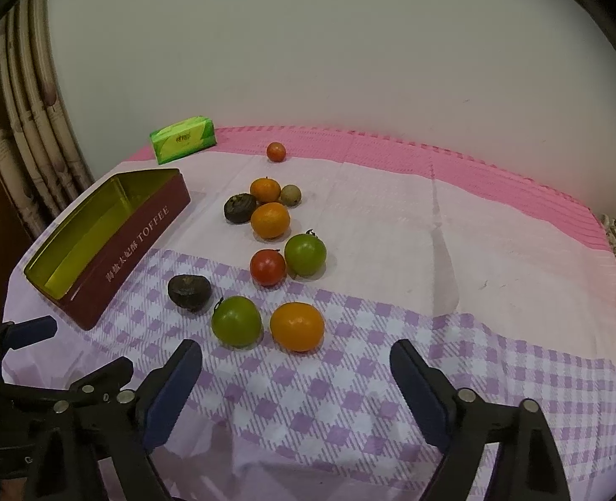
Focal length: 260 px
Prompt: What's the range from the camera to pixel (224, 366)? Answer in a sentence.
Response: From the viewpoint of this photo, pixel (224, 366) is 6.6 in away.

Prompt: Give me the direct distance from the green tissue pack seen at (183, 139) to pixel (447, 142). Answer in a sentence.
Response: In the real scene, the green tissue pack seen at (183, 139) and pixel (447, 142) are separated by 20.8 in, point to point.

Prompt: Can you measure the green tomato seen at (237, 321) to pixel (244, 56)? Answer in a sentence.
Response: The Euclidean distance from the green tomato seen at (237, 321) to pixel (244, 56) measures 21.8 in.

